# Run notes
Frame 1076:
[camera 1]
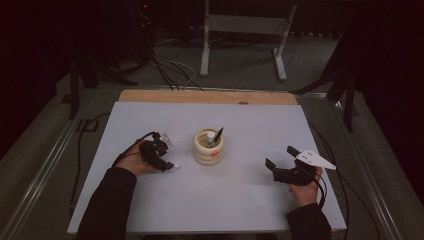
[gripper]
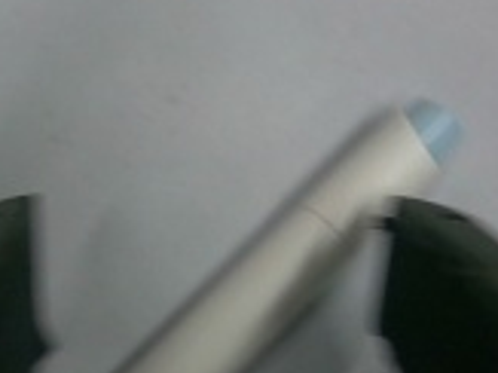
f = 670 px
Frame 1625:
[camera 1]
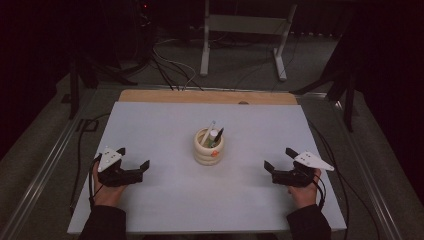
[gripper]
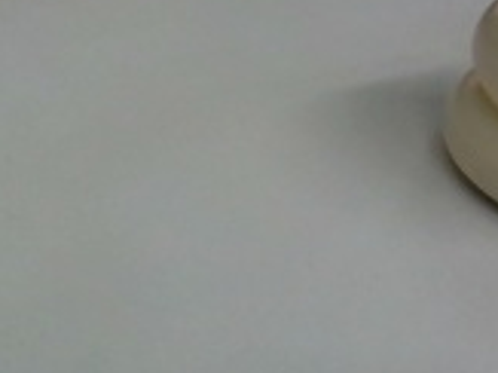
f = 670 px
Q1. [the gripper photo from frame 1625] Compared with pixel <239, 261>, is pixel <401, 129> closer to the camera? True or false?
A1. false

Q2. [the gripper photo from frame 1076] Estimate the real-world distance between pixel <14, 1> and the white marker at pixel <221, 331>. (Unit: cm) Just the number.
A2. 7

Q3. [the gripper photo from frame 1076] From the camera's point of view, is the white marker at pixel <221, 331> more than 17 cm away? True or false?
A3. false

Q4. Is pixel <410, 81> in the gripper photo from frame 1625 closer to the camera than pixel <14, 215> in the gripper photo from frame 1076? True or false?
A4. false

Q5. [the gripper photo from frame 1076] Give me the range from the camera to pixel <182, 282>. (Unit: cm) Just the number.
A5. 12

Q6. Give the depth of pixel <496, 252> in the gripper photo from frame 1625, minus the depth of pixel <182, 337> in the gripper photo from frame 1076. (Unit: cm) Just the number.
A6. 15

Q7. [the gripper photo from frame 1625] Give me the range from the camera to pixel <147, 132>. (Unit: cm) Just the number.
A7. 28

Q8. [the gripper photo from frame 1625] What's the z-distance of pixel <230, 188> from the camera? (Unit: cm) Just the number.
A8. 26

